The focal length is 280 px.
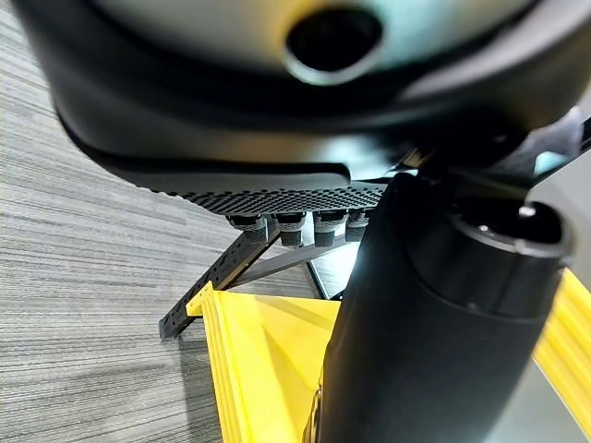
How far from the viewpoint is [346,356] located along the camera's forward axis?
3.26 inches

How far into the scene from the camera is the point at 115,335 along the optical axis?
26.26 inches

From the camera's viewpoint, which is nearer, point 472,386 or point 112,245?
point 472,386

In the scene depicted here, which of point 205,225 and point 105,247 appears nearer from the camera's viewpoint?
point 105,247

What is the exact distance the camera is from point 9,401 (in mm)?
485

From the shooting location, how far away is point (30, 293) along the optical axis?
0.599 metres

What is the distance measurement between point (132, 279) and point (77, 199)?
0.939 feet

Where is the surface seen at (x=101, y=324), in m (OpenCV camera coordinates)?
(-0.488, 0.217, 0.658)

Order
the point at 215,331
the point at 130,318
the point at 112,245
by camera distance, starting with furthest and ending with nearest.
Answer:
the point at 112,245 → the point at 130,318 → the point at 215,331

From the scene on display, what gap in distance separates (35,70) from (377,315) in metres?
1.492

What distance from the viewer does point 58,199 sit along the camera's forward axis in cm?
76.4

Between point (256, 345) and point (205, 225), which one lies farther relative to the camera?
point (205, 225)

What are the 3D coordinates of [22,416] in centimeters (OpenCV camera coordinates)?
(-51.3, 33.1, 48.6)

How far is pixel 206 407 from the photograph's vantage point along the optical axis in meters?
0.709

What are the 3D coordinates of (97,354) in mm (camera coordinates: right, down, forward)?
(-468, 272, 620)

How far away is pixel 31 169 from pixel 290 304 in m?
0.798

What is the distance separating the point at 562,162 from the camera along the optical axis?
0.055m

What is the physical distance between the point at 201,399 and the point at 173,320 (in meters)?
0.222

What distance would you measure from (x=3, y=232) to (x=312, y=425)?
870mm

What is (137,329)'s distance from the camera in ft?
2.319

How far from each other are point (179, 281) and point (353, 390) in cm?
89.5

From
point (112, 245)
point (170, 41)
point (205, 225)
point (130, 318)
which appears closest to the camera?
point (170, 41)

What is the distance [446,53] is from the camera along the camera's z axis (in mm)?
44
